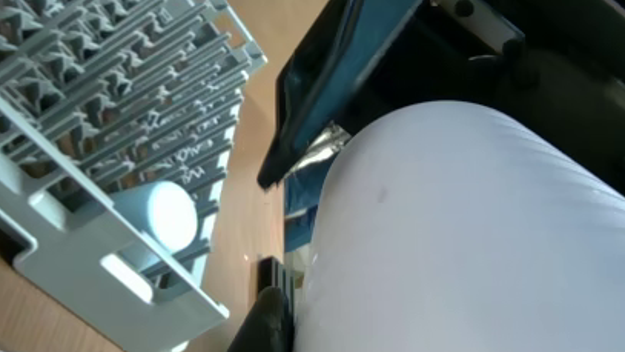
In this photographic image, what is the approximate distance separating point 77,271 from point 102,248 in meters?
0.03

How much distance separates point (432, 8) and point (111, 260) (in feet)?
1.04

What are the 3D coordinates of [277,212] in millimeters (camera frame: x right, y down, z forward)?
(-60, 61, 853)

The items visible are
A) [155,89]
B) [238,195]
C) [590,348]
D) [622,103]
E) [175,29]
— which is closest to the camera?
[590,348]

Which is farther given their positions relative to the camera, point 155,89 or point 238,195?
point 238,195

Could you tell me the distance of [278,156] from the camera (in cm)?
10.4

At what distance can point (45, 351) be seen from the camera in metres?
0.37

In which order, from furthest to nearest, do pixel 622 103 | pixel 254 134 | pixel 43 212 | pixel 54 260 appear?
1. pixel 254 134
2. pixel 54 260
3. pixel 43 212
4. pixel 622 103

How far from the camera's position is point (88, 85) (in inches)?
18.73

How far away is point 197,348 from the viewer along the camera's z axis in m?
0.53

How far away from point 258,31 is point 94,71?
429mm

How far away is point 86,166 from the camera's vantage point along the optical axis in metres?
0.46

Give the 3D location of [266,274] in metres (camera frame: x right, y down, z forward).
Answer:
(-0.064, 0.135, 0.704)

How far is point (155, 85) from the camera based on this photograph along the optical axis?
0.55 metres

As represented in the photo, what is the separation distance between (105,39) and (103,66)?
0.10 m

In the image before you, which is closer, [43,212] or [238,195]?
[43,212]

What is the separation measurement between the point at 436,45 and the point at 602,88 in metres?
0.05

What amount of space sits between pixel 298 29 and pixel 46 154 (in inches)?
24.02

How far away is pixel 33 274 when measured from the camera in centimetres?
37.7

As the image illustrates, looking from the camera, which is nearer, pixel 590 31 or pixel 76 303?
pixel 590 31

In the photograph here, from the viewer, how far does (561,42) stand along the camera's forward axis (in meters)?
0.16

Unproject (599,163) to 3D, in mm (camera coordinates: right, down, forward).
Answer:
(85, -4, 149)

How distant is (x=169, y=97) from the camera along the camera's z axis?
1.958ft
